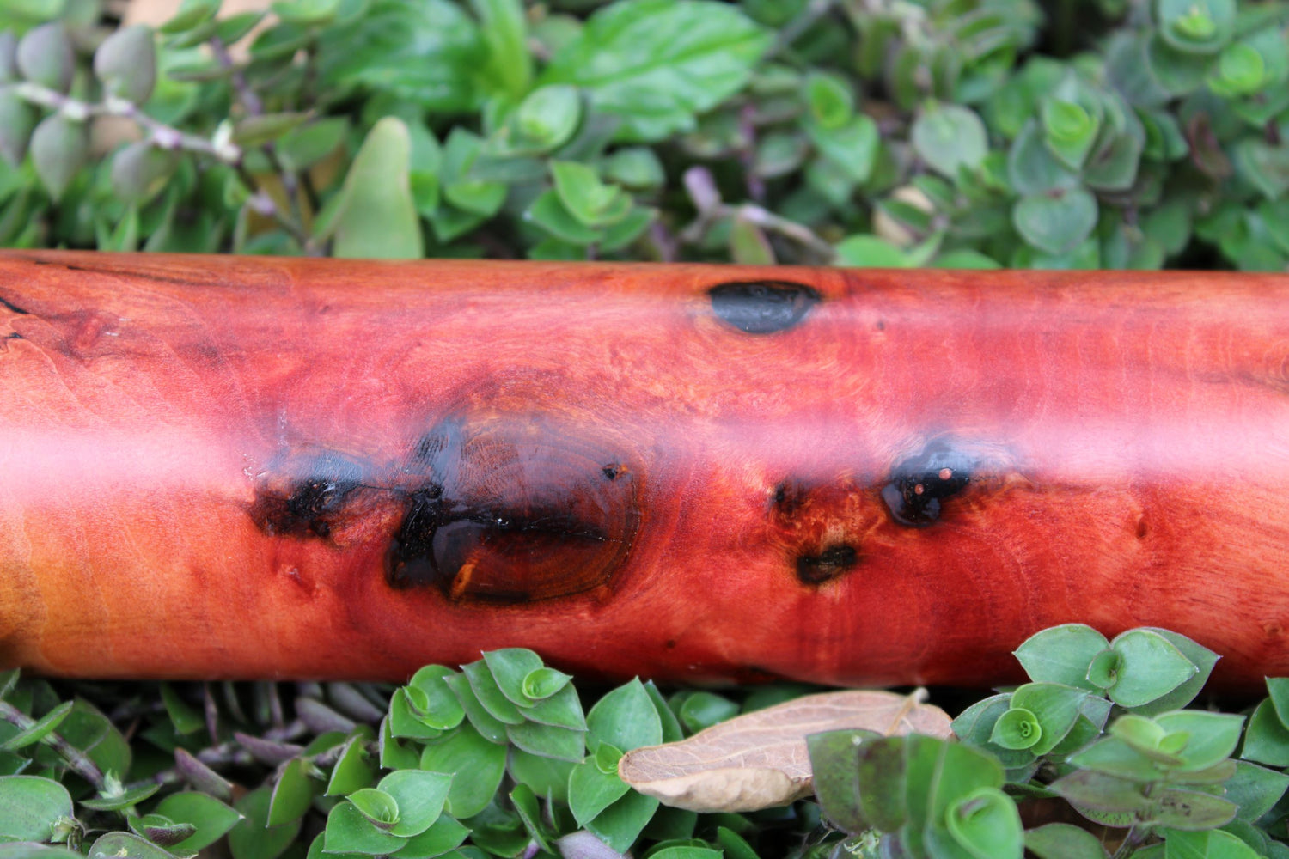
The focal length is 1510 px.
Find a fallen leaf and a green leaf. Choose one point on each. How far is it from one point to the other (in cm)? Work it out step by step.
Fallen leaf: pixel (767, 751), depth ≈ 20.7 cm
Green leaf: pixel (379, 198), depth ≈ 25.7 cm
Offset in the image plane ≈ 10.4 cm
Depth offset = 25.7 - 20.7 = 5.0 cm
Straight-line distance = sqrt(offset in the image plane^2 + depth offset^2) = sqrt(10.4^2 + 5.0^2) = 11.5 cm
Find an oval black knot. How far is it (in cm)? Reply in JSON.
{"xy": [763, 304], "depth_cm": 20.1}
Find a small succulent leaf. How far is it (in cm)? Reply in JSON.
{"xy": [471, 763], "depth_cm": 20.6}
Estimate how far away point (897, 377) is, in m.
0.196
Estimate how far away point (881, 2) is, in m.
0.288
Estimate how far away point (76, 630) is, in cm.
20.3
